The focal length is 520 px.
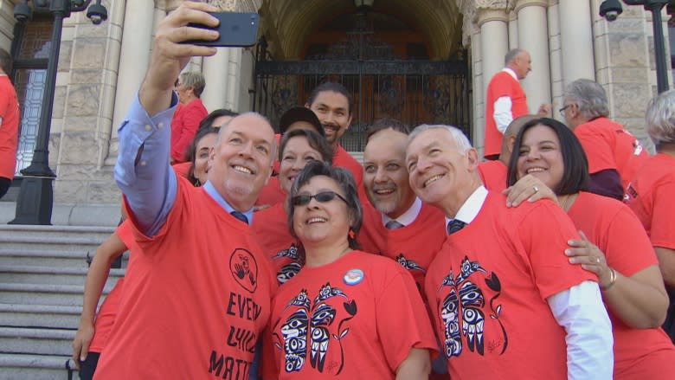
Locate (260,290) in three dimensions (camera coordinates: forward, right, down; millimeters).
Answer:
(2215, -327, 424)

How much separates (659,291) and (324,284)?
133 centimetres

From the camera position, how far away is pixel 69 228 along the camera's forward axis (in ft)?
19.8

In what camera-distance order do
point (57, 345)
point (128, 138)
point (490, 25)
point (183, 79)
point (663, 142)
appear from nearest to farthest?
point (128, 138) < point (663, 142) < point (57, 345) < point (183, 79) < point (490, 25)

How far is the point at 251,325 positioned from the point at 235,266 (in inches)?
9.9

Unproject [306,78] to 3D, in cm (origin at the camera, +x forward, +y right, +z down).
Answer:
(1340, -79, -285)

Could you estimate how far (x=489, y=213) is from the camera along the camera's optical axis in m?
2.21

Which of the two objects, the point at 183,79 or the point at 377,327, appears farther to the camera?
the point at 183,79

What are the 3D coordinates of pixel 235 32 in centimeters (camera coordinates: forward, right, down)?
(155, -30, -47)

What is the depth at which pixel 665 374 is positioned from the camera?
198 cm

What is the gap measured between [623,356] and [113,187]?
290 inches

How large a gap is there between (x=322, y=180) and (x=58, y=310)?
311cm

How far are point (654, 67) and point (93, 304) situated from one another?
802 centimetres

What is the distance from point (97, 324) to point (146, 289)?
951 mm

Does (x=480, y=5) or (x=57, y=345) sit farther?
(x=480, y=5)

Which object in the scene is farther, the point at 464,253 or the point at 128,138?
the point at 464,253

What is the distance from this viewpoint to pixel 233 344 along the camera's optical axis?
2020mm

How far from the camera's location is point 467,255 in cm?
214

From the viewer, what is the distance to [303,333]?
7.11ft

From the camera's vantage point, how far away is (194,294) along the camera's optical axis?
1.94 m

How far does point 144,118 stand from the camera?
161 cm

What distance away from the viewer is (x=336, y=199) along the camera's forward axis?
2.49 metres

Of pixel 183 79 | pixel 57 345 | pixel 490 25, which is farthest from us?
pixel 490 25
